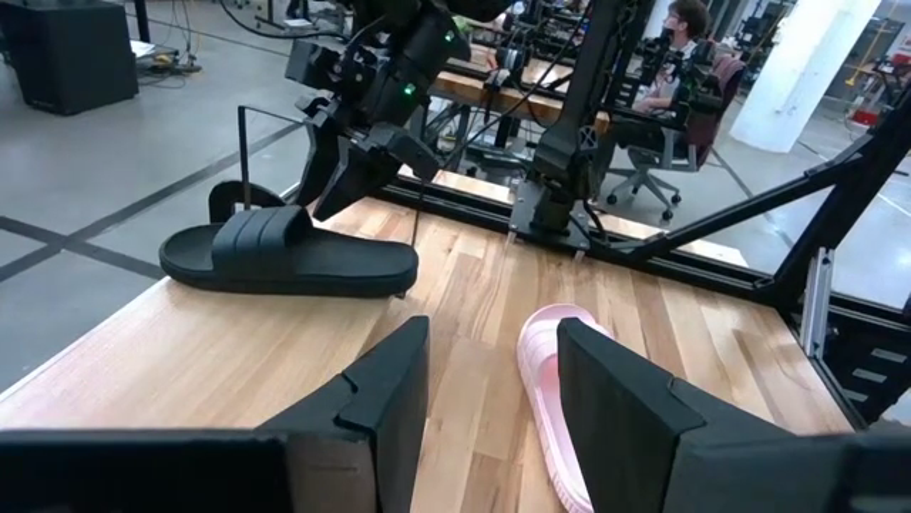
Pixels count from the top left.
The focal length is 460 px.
To place the pink slide seen at <535, 351> at the black slide seen at <264, 254>, which direction across the image would it travel, left or right? -> left
The direction from the pink slide seen at <535, 351> to the black slide seen at <264, 254> in the image: down or up? -> up
